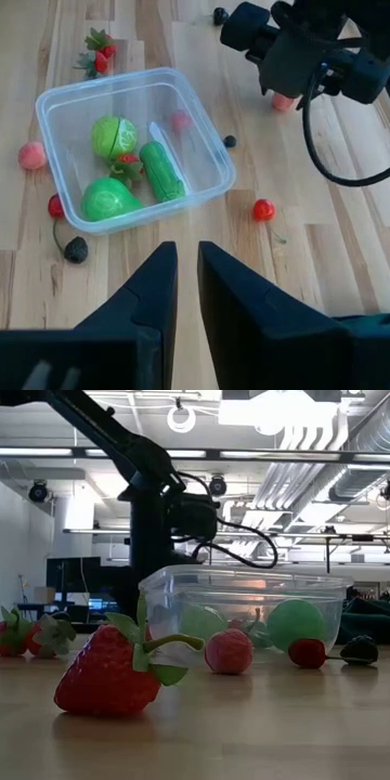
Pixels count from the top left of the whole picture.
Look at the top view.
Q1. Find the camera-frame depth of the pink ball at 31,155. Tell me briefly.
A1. 15.5 in from the camera.

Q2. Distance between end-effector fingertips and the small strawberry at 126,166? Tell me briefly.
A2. 11.5 in, roughly.

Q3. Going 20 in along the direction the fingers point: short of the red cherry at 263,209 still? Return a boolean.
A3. False

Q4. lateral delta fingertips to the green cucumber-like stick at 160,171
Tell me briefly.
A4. 0.2 in to the left, roughly.

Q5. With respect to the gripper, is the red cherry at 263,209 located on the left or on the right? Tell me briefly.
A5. Should be right.

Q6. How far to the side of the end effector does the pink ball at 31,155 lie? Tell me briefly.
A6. About 5.8 in to the left, I think.

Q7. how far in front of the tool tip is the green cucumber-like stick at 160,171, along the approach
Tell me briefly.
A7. 10.8 in along the approach axis.

